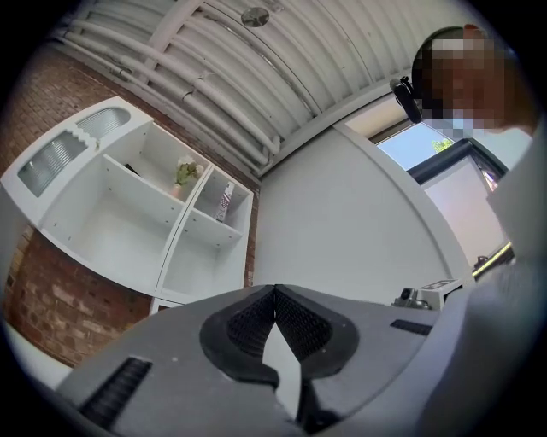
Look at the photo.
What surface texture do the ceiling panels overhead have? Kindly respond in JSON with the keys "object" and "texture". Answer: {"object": "ceiling panels", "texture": "ridged"}
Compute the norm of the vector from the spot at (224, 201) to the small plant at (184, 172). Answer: around 25.6 cm
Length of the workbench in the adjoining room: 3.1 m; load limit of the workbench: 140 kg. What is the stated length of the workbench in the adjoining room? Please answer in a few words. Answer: 3.1 m
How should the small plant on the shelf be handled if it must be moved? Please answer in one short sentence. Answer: It should be grasped gently by its base and kept upright, without squeezing the foliage.
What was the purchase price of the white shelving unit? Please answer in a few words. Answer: The photo cannot tell.
